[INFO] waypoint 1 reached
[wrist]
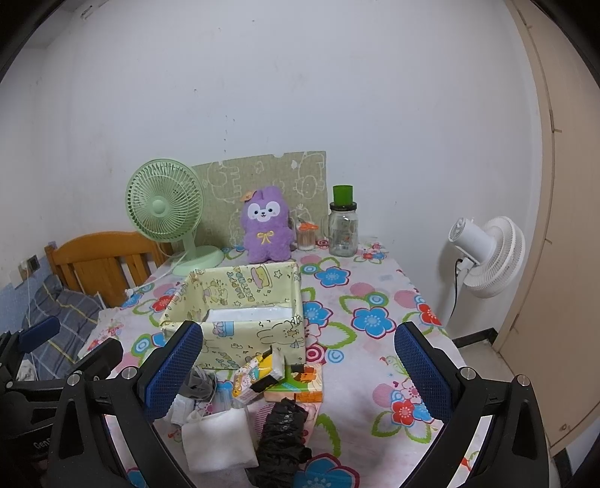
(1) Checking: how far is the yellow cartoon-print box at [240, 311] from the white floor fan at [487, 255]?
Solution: around 73.1 centimeters
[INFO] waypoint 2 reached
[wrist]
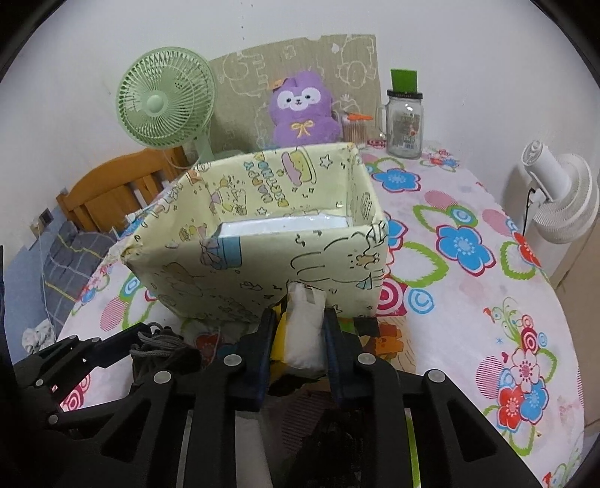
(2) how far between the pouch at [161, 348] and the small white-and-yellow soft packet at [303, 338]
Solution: around 10.1 centimeters
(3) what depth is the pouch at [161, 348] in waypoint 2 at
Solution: around 12.6 centimeters
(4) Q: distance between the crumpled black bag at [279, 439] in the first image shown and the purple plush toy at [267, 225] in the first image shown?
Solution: around 51.0 centimeters
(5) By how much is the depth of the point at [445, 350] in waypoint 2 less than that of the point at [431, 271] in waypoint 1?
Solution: 65.6 centimeters
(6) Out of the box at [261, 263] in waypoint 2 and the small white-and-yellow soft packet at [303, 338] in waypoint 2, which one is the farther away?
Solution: the box
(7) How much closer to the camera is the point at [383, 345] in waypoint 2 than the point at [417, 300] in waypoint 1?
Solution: 28.5 centimeters
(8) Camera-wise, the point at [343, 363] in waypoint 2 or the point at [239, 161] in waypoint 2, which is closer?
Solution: the point at [343, 363] in waypoint 2
